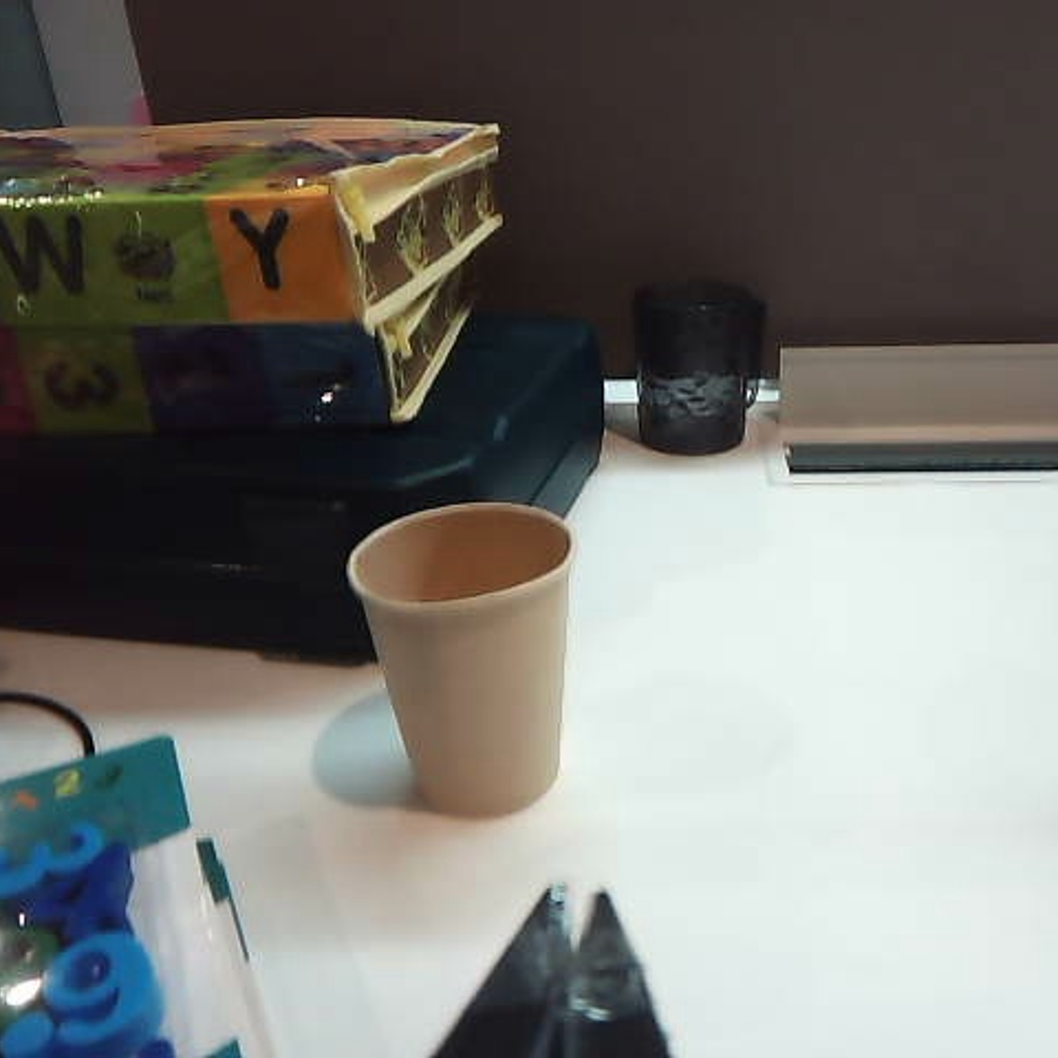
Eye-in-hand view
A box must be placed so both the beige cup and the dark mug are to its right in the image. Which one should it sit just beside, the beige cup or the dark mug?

The beige cup.

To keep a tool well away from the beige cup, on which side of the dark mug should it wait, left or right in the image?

Right.

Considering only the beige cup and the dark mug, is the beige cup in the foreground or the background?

The foreground.

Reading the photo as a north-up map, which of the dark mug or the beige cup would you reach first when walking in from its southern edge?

The beige cup.

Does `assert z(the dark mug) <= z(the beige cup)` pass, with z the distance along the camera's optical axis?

No.

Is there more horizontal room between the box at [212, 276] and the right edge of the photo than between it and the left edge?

Yes.

